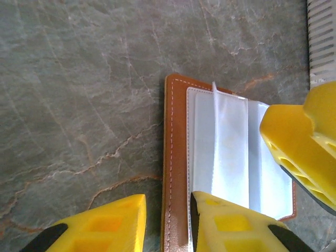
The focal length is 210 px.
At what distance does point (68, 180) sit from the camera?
0.088 m

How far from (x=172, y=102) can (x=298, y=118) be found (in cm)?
6.3

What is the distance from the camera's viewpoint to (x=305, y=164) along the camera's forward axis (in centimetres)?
9.5

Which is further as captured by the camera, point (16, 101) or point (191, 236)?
point (191, 236)

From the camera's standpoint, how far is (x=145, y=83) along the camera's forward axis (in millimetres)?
115

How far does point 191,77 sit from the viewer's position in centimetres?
13.6

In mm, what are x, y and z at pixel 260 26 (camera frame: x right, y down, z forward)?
(91, -96, 196)

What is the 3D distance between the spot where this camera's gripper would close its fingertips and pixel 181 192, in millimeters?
20

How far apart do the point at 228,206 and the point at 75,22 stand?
10.2 cm

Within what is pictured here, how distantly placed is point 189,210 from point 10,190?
8.4 cm

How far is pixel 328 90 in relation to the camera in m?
0.061

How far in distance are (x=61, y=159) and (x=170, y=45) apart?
89 mm

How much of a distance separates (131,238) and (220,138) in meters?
0.085

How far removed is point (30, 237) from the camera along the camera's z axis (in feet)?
0.258

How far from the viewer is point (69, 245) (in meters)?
0.057

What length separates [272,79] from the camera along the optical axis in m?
0.201

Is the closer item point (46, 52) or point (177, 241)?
point (46, 52)

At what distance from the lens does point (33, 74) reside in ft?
0.274

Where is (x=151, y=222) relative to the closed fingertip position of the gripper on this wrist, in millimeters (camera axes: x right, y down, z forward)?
(-9, 17, 17)

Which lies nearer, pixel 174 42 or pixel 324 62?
pixel 174 42

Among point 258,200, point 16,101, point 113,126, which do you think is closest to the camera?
point 16,101

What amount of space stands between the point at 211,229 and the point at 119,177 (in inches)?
2.18

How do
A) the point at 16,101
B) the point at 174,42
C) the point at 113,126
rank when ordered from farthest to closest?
1. the point at 174,42
2. the point at 113,126
3. the point at 16,101

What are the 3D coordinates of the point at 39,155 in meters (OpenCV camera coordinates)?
(-0.051, 0.012, 0.083)

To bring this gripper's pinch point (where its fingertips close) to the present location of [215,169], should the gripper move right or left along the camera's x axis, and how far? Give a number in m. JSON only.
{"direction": "right", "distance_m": 0.030}

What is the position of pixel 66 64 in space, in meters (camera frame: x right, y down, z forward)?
(-0.044, -0.028, 0.091)

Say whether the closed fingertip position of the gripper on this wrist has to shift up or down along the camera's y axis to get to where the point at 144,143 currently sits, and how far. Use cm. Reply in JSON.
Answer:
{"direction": "up", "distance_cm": 2.6}
